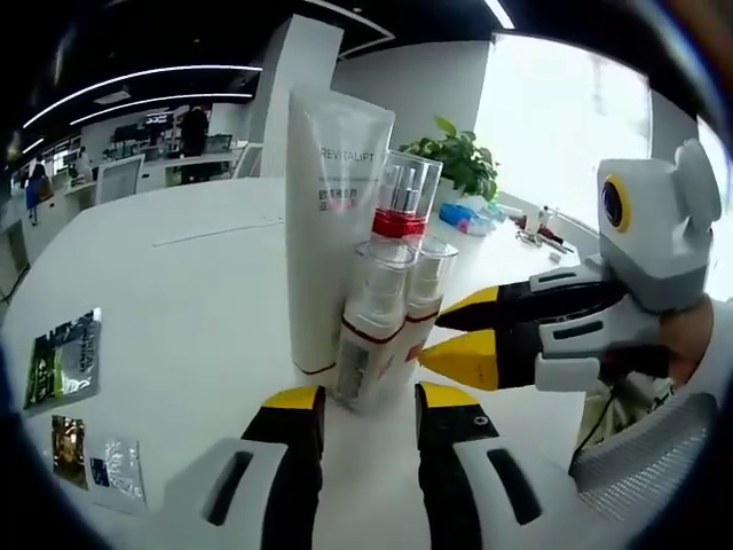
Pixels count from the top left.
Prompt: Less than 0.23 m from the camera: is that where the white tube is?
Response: yes

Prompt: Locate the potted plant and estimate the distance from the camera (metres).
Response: column 465, row 162, 0.730 m

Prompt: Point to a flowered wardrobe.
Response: I can't tell, because I don't see any flowered wardrobe.

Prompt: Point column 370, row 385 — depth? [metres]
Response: 0.135 m

